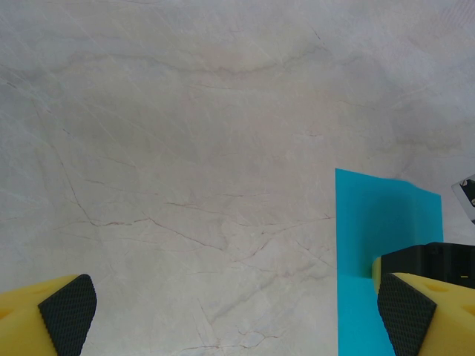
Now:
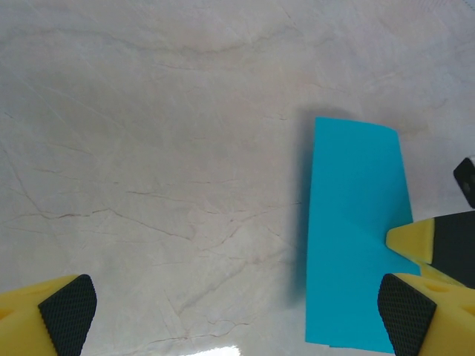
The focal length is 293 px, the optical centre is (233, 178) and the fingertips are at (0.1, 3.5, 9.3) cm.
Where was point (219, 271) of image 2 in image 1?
[250, 282]
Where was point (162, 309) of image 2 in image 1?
[196, 317]
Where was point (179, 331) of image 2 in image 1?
[211, 339]
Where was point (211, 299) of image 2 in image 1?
[242, 310]
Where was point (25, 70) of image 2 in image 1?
[81, 91]
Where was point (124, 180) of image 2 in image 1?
[163, 192]
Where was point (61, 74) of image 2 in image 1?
[111, 94]
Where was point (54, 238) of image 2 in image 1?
[100, 244]
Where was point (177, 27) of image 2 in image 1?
[214, 49]
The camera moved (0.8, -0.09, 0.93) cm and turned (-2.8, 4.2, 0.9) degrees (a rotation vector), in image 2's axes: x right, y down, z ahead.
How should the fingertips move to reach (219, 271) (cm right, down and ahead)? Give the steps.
Same point in image 1: (250, 282)
Lens distortion: small
Without the rotation = (250, 282) rotated by (2.8, -4.2, -0.9) degrees = (230, 266)
Disparity in x = 230 - 219 = 11 px
Pixels from centre = 230 - 233 = -3 px
Depth = (focal length * move right - pixels from centre * move ahead) / disparity = (293 * 0.8 - (-3) * 0.93) / 11 = (234.4 - (-2.79)) / 11 = 237.19 / 11 = 21.6 cm
Right of the camera = (x - centre x) * depth / focal length = (219 - 233) * 21.6 / 293 = -1.0 cm
Down from the camera = (y - centre y) * depth / focal length = (271 - 178) * 21.6 / 293 = 6.9 cm
Offset = (right, down, depth) - fingertips = (-1.0, 6.9, 21.6) - (0.1, 3.5, 9.3) = (-1.1, 3.4, 12.3) cm
Between the fingers? no
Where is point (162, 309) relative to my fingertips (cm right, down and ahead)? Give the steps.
Same point in image 1: (196, 317)
Lens distortion: small
Without the rotation = (196, 317) rotated by (2.8, -4.2, -0.9) degrees = (177, 302)
Disparity in x = 177 - 162 = 15 px
Pixels from centre = 177 - 233 = -56 px
Depth = (focal length * move right - pixels from centre * move ahead) / disparity = (293 * 0.8 - (-56) * 0.93) / 15 = (234.4 - (-52.08)) / 15 = 286.48 / 15 = 19.1 cm
Right of the camera = (x - centre x) * depth / focal length = (162 - 233) * 19.1 / 293 = -4.6 cm
Down from the camera = (y - centre y) * depth / focal length = (309 - 178) * 19.1 / 293 = 8.5 cm
Offset = (right, down, depth) - fingertips = (-4.6, 8.5, 19.1) - (0.1, 3.5, 9.3) = (-4.7, 5.0, 9.8) cm
Between the fingers? no
